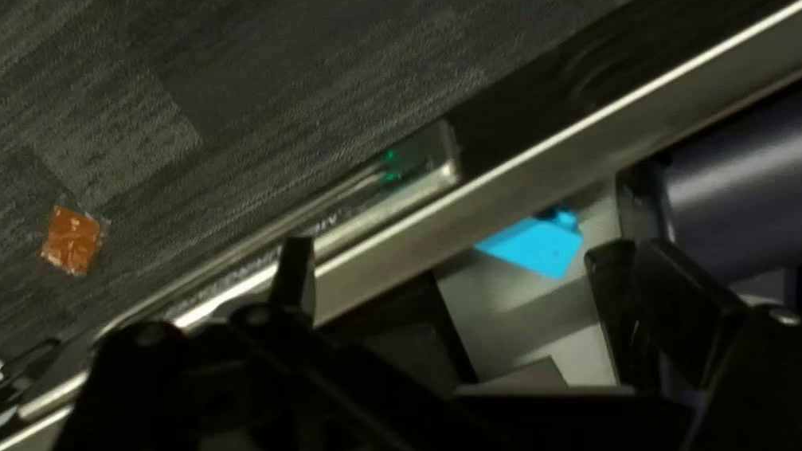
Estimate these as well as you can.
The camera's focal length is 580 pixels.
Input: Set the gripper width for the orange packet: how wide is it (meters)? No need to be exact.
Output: About 0.1 meters.
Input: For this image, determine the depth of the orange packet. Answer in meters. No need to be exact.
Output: About 1.3 meters.
